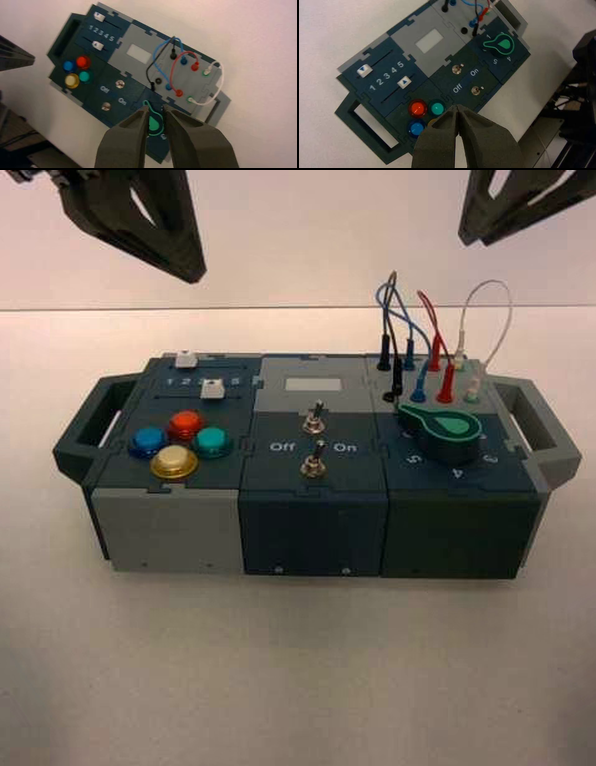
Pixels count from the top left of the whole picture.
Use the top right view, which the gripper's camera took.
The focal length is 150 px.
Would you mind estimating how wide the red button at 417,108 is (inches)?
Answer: 1.1 in
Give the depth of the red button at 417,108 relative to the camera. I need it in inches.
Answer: 10.0 in
